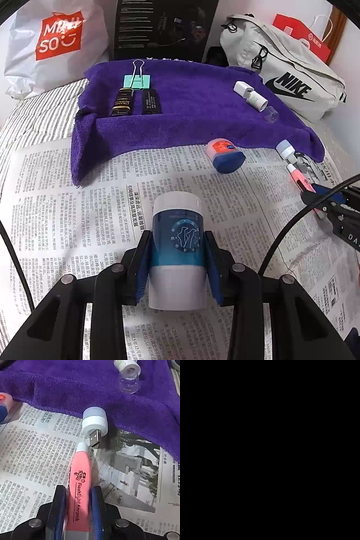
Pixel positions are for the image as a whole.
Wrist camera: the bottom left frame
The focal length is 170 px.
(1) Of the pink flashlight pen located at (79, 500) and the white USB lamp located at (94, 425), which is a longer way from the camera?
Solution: the white USB lamp
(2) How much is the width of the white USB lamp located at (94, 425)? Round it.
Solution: about 2 cm
